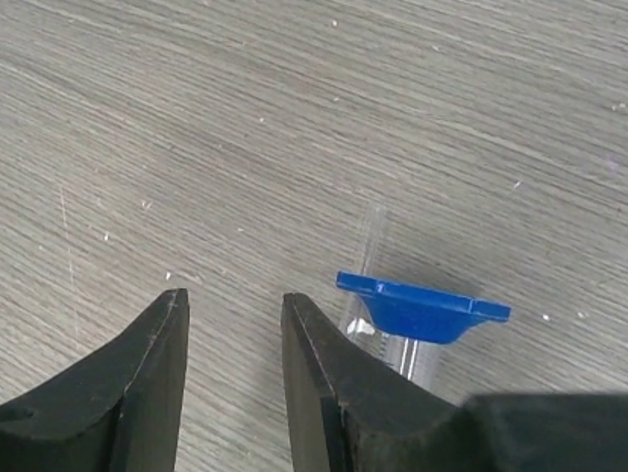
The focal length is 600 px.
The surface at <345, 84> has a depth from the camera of 25.6 cm.
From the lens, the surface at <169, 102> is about 26.5 cm away.
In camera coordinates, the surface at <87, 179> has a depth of 26.2 cm.
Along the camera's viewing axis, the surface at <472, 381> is 22.9 cm out.
